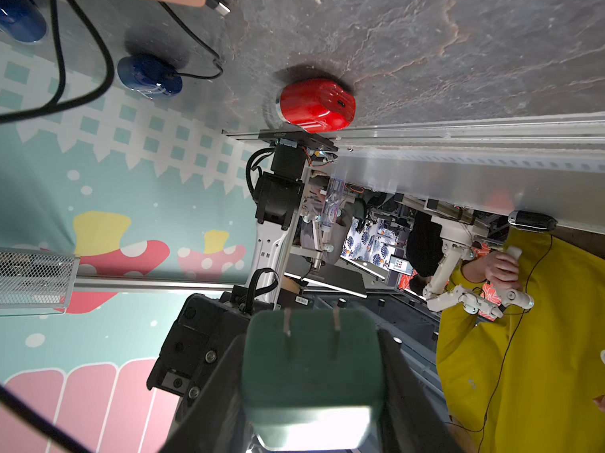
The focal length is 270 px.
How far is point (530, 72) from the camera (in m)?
0.150
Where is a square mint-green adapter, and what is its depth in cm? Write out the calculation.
Position in the image: (313, 390)
Edge pixels: (241, 380), (383, 379)
Size in the image = √((383 − 241)² + (380 − 379)²) = 142 px
Real size ≈ 4.0 cm
Distance from the camera = focal length × real size ÷ size in the image = 270 × 4.0 ÷ 142 = 7.6 cm
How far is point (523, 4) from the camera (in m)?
0.112
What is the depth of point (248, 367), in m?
0.078
